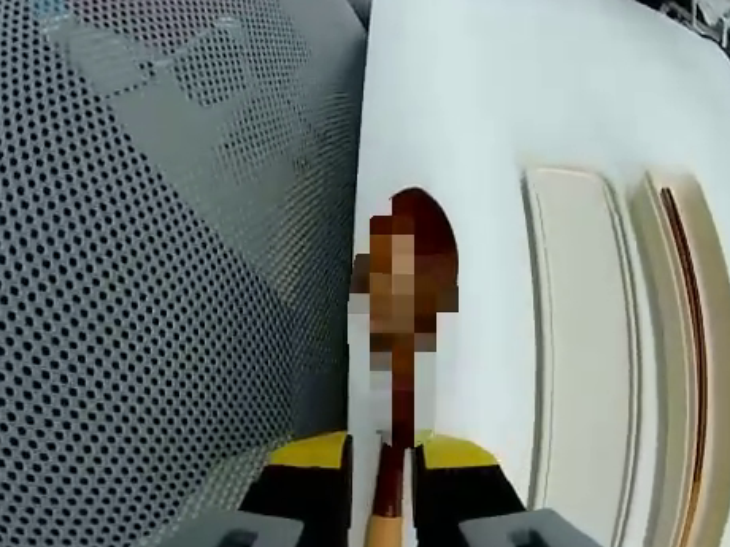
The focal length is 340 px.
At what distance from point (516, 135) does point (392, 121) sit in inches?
2.78

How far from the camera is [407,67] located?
0.191 meters

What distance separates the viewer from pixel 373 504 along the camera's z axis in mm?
110

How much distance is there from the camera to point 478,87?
0.590 feet

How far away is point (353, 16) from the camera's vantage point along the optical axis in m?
0.207

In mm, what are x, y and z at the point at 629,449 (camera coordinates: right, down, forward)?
(124, 81, 104)

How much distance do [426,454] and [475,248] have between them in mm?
92

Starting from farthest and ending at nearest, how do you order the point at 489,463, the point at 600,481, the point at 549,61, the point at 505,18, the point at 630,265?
the point at 505,18
the point at 549,61
the point at 630,265
the point at 600,481
the point at 489,463

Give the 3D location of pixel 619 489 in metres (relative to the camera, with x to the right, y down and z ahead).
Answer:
(0.120, 0.100, 0.098)

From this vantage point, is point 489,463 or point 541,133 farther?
point 541,133

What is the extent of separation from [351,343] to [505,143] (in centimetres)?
13.3

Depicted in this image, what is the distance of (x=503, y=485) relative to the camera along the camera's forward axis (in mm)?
71

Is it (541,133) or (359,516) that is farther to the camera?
(541,133)

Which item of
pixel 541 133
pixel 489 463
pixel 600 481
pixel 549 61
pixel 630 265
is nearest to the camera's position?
pixel 489 463

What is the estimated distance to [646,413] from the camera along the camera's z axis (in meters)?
0.108

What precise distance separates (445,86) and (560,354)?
166mm

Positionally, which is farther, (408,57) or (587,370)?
(408,57)

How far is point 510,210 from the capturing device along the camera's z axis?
0.491 ft

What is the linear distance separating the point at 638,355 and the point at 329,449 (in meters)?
0.146

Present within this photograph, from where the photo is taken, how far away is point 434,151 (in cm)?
16.5

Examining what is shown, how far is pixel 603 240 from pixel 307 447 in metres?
0.163

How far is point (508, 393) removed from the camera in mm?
123

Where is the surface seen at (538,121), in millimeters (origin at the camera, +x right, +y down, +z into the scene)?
(103, -93, 167)
